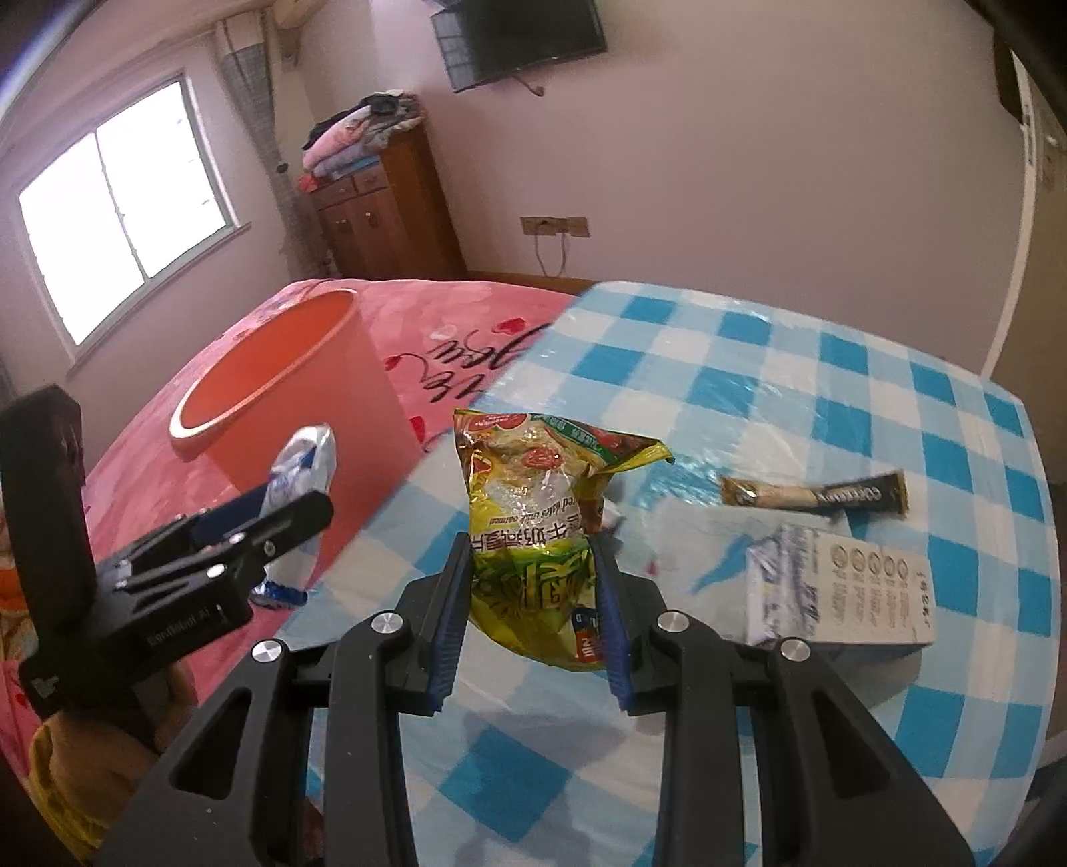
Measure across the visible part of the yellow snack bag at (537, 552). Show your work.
True size ≈ 7.6 cm
Edge pixels: (514, 653), (568, 418)
Size in the image = √((568 - 514)² + (653 - 418)²) = 241 px
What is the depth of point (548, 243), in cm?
168.5
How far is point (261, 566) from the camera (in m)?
0.12
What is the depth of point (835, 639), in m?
0.13
